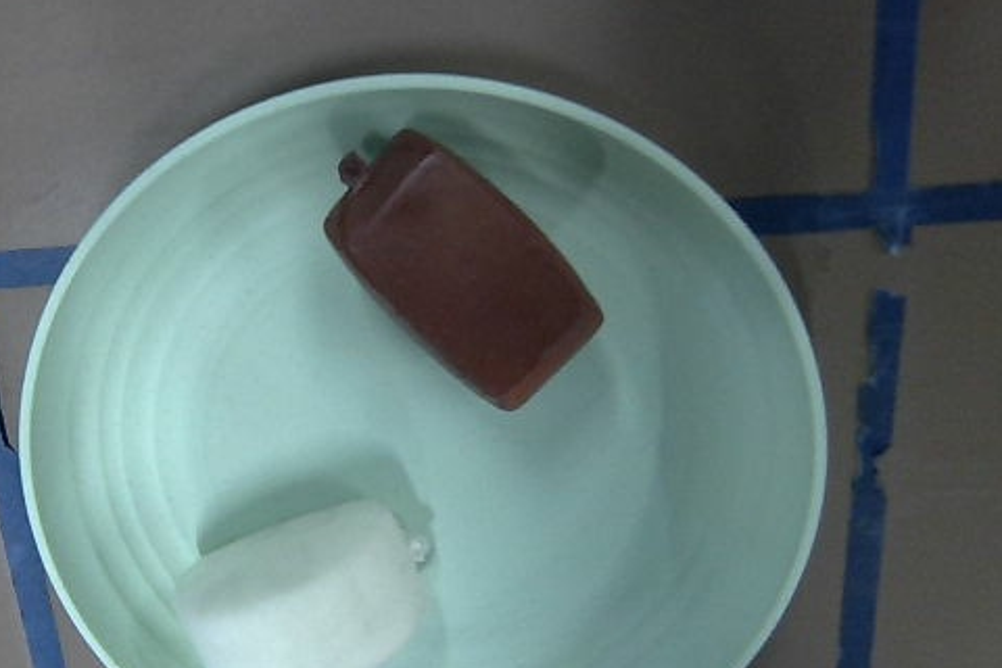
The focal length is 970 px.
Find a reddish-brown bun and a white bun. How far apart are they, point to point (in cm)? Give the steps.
Reddish-brown bun: pixel (464, 295), depth ≈ 20.8 cm
White bun: pixel (305, 606), depth ≈ 23.1 cm
Gap in the image plane ≈ 8.1 cm
Depth gap = 23.1 − 20.8 = 2.3 cm
Straight-line distance = √(gap in the image plane² + depth gap²) = √(8.1² + 2.3²) = 8.4 cm
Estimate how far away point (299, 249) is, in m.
0.243
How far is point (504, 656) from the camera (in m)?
0.278
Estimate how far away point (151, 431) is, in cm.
25.8
